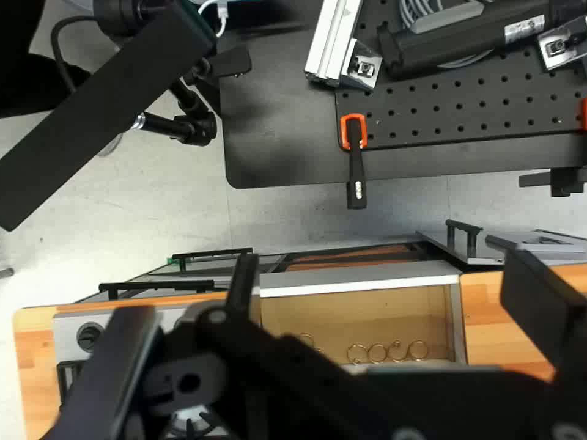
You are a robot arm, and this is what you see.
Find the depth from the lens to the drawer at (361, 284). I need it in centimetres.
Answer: Roughly 74.0 centimetres from the viewpoint.
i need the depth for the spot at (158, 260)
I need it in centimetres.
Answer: It's 137.1 centimetres away.
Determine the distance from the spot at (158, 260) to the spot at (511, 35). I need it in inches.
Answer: I get 43.3 inches.
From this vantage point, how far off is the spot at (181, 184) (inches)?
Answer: Estimated at 53.2 inches.
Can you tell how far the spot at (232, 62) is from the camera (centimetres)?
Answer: I'd say 73.0 centimetres.
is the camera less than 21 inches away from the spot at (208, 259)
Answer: No.
